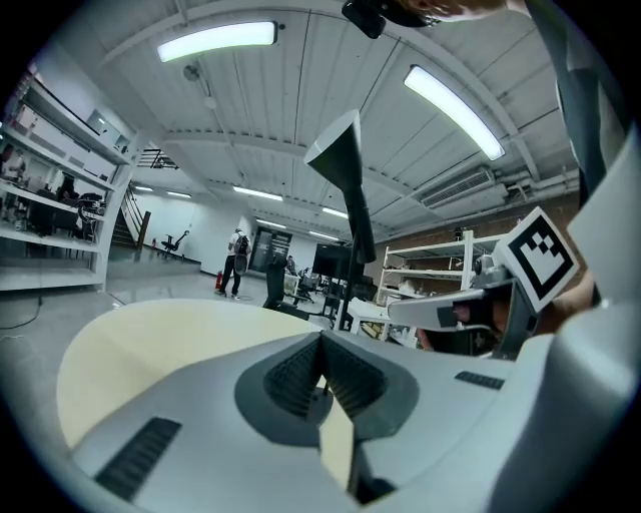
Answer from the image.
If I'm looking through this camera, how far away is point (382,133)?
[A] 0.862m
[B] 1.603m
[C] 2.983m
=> [B]
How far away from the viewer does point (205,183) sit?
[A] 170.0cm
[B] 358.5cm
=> [B]
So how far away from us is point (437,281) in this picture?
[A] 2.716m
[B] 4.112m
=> [A]
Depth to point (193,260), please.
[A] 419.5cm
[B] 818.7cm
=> [A]
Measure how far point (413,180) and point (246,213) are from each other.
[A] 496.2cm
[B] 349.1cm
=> [A]
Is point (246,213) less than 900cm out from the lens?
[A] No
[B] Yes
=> [B]
